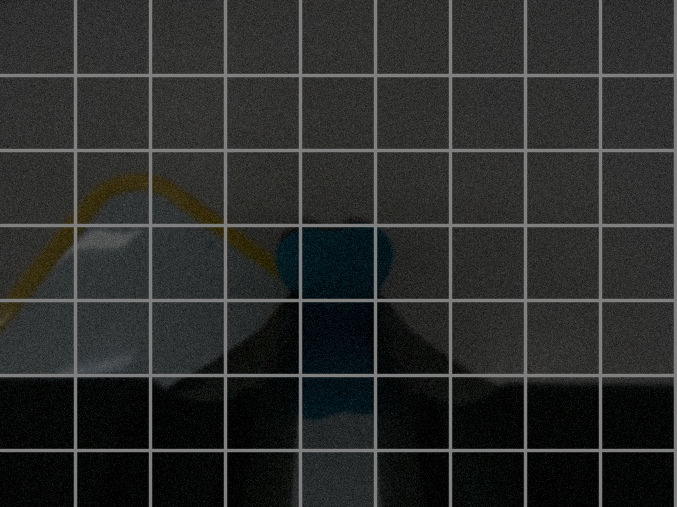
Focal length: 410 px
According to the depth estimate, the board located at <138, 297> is 30.8 centimetres from the camera.
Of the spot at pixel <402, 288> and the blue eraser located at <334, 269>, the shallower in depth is the blue eraser located at <334, 269>.
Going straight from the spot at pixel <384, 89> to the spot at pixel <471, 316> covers 16.6 centimetres.
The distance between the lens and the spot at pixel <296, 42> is 31.4 centimetres.
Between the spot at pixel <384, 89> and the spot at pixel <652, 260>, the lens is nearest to the spot at pixel <652, 260>.
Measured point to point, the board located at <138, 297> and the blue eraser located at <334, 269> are 22.3 centimetres apart.
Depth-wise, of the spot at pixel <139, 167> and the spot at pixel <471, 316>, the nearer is the spot at pixel <471, 316>.
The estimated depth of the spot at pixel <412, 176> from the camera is 27.0 centimetres.
